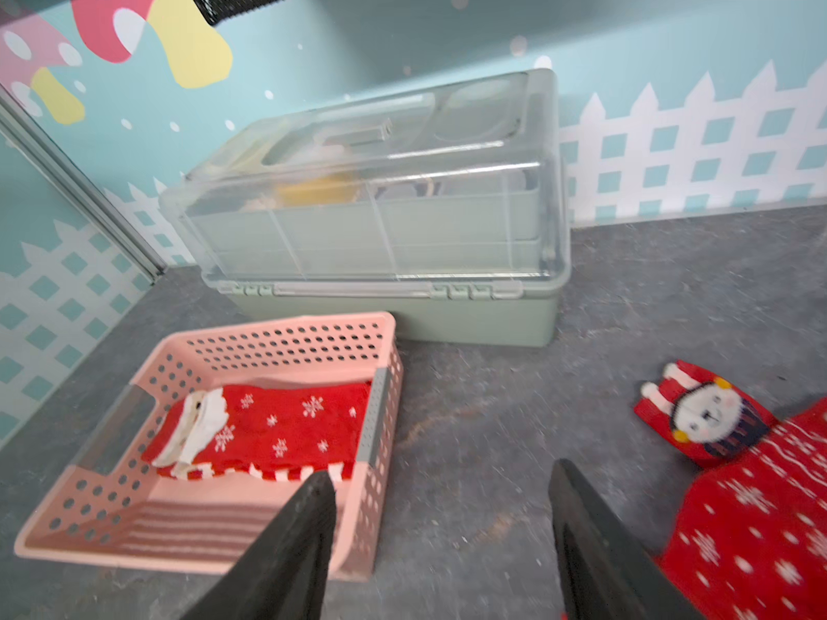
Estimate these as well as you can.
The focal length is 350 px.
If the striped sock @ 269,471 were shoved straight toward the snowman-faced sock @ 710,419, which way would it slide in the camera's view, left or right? Right
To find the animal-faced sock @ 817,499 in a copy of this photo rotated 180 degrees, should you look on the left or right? Left
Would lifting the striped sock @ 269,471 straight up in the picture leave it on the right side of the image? No
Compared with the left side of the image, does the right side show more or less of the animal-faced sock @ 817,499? More
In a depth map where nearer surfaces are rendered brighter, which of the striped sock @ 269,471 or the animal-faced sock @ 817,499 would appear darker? The striped sock
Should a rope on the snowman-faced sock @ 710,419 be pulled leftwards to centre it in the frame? Yes
